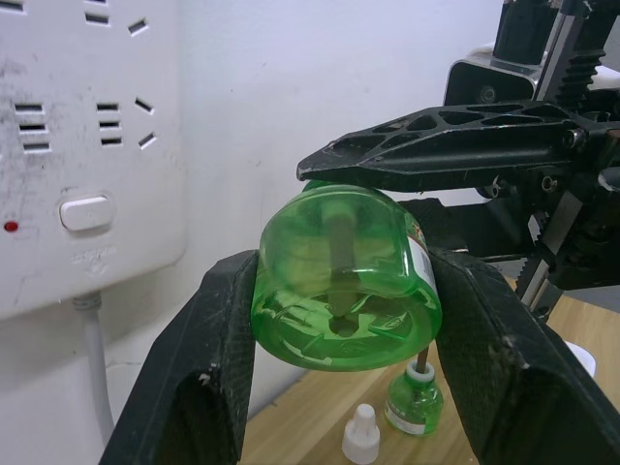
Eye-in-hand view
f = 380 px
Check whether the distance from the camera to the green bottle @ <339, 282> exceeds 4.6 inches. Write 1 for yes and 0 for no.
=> 0
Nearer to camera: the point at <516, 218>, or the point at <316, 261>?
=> The point at <316, 261>.
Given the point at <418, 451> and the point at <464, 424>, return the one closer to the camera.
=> The point at <464, 424>.
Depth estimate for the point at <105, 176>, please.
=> 5.7 inches.
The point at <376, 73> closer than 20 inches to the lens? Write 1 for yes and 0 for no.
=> 1
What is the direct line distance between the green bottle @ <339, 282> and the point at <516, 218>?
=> 3.5 inches.
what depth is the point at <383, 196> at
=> 3.9 inches.
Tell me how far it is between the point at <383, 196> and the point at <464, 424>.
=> 2.1 inches.
